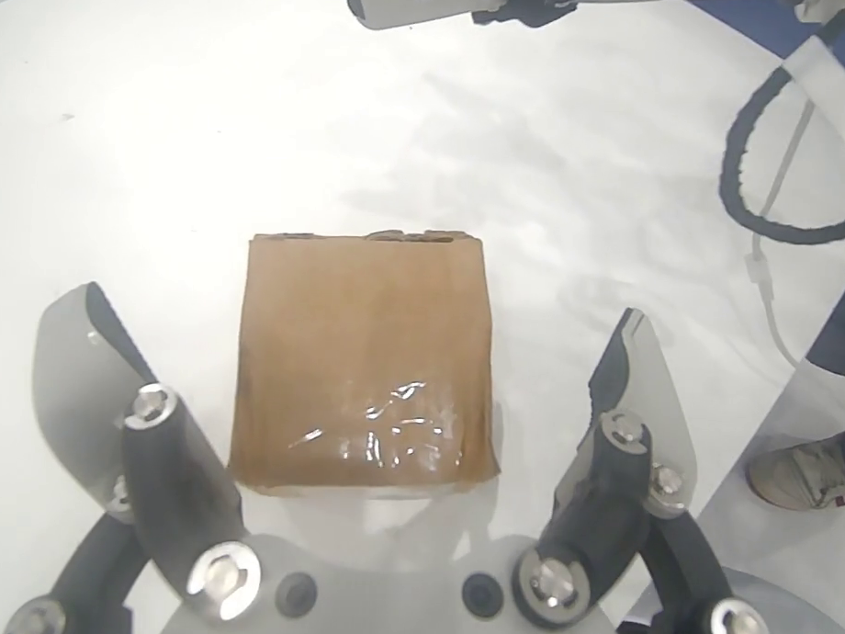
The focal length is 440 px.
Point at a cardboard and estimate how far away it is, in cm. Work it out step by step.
Position in the image: (366, 340)
Opposite edges: (239, 363), (490, 363)
Apparent size = 490 - 239 = 251 px
Actual size ≈ 7.7 cm
Distance from the camera = focal length × actual size / apparent size = 440 × 7.7 / 251 = 13.5 cm
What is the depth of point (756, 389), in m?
0.218
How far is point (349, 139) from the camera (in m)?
0.287
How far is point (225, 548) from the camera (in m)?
0.062
